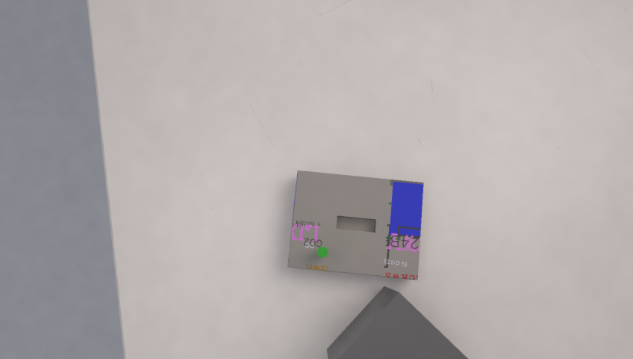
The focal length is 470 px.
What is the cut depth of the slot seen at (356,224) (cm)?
0.7
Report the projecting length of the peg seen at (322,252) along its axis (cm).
2.8
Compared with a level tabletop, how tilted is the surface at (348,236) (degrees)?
0
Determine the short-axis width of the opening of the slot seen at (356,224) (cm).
0.8
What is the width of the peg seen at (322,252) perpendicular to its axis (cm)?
0.6
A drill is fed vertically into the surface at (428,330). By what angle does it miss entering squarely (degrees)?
0
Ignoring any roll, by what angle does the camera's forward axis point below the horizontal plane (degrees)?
81
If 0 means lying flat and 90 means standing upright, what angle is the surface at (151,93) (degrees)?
0
